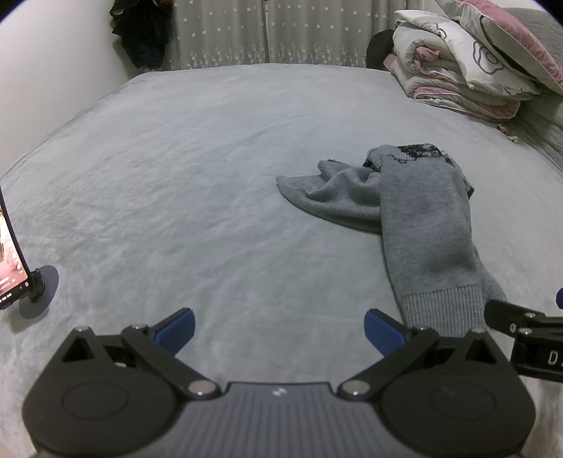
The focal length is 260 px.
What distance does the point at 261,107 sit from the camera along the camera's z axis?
61.8 cm

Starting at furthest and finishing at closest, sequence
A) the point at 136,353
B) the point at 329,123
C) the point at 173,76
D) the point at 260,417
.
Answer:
1. the point at 173,76
2. the point at 329,123
3. the point at 136,353
4. the point at 260,417

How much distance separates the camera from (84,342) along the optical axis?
72mm

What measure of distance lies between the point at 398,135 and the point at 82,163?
2.440 feet

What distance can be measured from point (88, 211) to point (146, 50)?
2.056 meters

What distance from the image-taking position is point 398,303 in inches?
9.19

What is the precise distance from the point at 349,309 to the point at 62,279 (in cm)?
35.5

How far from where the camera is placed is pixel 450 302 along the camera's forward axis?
20.9 cm

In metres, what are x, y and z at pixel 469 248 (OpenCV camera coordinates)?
(0.188, 0.004, 0.207)

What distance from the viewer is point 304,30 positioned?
151.1 cm

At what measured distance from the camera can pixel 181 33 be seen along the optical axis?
1.503m

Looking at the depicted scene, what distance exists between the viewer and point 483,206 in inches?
12.95

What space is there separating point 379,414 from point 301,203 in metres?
0.295

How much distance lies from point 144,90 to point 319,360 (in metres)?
1.247

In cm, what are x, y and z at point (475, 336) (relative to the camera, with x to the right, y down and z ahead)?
(7.4, 3.4, 7.3)

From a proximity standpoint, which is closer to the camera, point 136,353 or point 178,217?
point 136,353

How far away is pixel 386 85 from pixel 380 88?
2.80 inches

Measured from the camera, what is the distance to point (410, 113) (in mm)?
606

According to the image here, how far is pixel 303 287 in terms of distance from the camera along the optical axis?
9.97 inches

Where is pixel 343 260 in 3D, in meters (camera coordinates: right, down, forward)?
(0.071, 0.017, 0.272)

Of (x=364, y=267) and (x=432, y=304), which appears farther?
(x=364, y=267)

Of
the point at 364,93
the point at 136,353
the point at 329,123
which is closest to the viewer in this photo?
the point at 136,353

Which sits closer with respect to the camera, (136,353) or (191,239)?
(136,353)
